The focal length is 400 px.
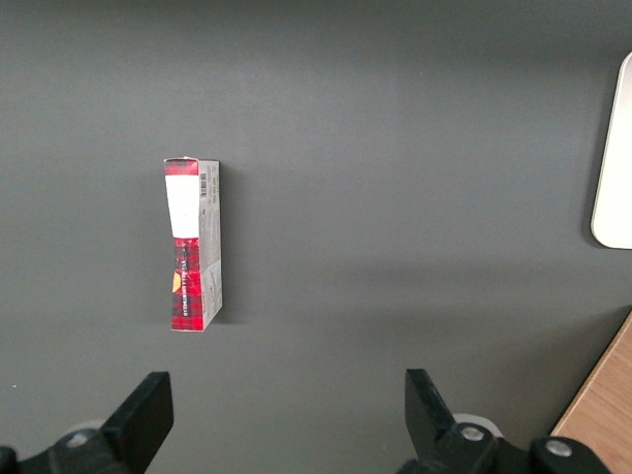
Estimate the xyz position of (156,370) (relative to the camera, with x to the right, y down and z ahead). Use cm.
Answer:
(-25.1, 21.0, 62.3)

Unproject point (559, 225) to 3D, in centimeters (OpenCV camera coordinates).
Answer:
(33.0, -1.5, 54.2)

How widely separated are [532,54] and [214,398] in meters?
0.64

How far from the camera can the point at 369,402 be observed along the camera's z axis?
59.3 cm

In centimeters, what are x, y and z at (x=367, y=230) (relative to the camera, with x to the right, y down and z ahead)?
(6.9, -0.8, 54.5)

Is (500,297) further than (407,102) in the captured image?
Yes

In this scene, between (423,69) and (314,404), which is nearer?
(423,69)

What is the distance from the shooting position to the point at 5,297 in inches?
22.09

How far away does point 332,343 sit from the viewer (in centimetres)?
57.6

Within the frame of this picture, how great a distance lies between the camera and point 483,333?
1.874ft

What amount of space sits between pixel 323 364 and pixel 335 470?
0.18 m

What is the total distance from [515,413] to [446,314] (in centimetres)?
19.7

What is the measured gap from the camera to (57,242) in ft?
1.79

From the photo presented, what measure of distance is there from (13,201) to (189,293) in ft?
0.96

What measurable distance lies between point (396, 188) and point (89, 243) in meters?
0.42

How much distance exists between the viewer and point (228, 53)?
1.652 ft

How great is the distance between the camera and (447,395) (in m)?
0.63

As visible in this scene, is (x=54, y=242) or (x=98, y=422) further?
(x=98, y=422)

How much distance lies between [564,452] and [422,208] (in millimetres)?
466

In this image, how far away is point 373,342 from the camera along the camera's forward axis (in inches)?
22.67

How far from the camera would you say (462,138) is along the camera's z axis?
0.52m
